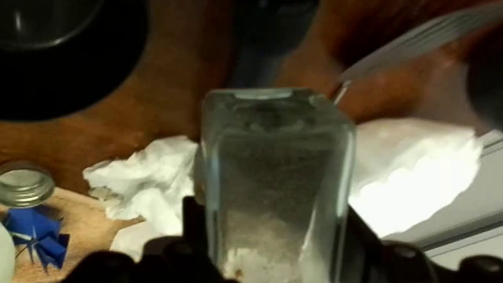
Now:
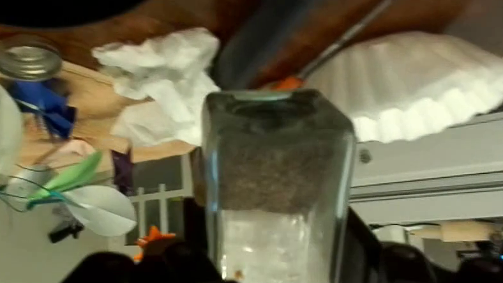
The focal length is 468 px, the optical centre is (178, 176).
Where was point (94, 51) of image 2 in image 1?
[85, 172]
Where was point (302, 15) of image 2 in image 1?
hidden
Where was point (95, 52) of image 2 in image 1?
[86, 172]
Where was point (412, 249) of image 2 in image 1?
on the gripper
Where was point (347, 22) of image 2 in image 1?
hidden
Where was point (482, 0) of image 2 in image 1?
[428, 84]
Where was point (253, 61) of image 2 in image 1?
hidden
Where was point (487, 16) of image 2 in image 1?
[439, 100]
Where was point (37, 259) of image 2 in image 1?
out of view
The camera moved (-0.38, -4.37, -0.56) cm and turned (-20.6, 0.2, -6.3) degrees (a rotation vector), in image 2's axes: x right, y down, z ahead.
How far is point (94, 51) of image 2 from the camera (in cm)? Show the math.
Match in image 1: (85, 172)
Lens distortion: small
Without the rotation = (85, 172) rotated by (20.6, -0.2, 6.3) degrees = (87, -16)
Shift in y = -16 - 51 = -67 px
Pixels from centre = -16 - 176 = -192 px
Depth = (focal length × move down - pixels from centre × move ahead) / shift = (468 × (-4.37) - (-192) × (-0.56)) / (-67) = (-2045.16 - 107.52) / (-67) = -2152.68 / (-67) = 32.1 cm
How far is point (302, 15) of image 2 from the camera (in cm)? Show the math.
Match in image 1: hidden, so can't triangulate
Depth by eye ≈ 21.0 cm
